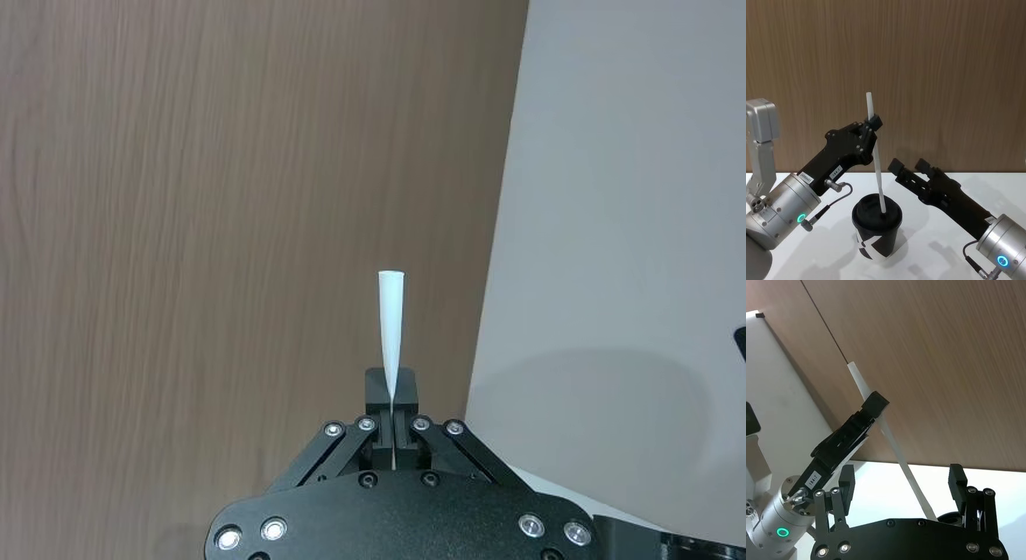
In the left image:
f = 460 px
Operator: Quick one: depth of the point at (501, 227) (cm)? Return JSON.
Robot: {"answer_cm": 74.5}
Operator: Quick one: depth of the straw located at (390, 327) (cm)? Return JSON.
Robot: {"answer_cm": 16.7}
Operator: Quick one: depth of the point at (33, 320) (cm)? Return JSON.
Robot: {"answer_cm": 27.9}
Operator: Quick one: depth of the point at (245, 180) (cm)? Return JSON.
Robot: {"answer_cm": 38.0}
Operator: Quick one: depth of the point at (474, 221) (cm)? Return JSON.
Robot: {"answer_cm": 70.0}
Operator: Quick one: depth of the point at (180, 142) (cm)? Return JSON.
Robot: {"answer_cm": 33.0}
